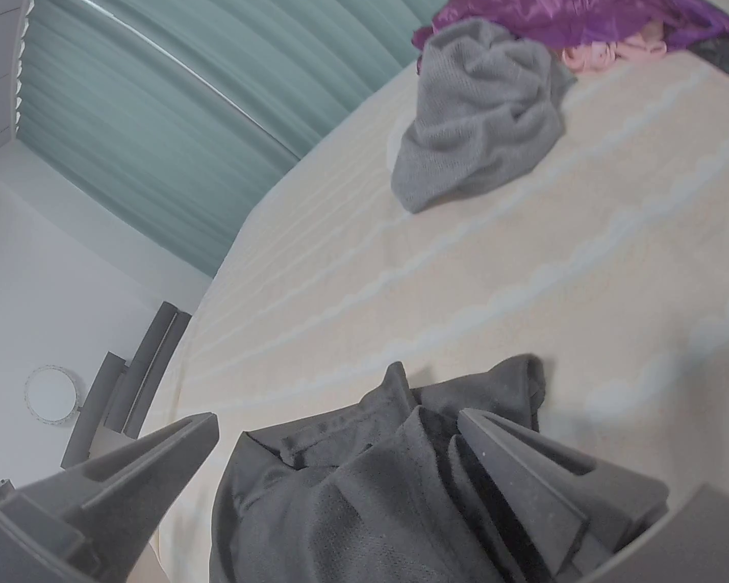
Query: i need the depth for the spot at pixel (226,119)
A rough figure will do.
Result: 123 centimeters
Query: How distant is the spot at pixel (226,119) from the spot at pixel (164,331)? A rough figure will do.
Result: 180 centimeters
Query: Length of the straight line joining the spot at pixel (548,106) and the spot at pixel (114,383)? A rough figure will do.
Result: 258 centimeters
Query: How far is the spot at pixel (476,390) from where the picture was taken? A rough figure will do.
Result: 12 centimeters
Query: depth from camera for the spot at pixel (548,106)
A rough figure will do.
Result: 17 centimeters
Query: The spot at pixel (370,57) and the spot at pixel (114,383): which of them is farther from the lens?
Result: The spot at pixel (114,383)
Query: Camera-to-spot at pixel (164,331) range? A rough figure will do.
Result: 191 centimeters
